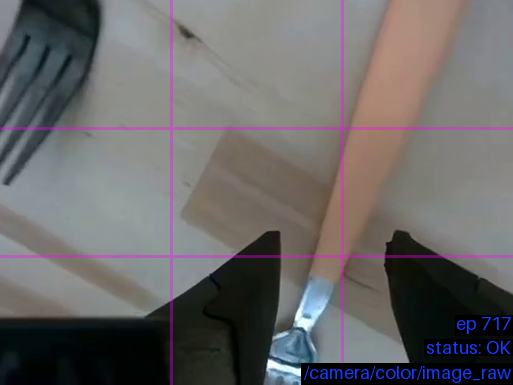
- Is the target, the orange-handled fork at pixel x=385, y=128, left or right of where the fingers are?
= right
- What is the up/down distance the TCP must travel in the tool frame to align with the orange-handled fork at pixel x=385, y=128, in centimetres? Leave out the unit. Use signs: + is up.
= 3.4
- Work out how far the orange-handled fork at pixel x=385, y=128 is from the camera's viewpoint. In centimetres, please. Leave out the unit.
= 10.7
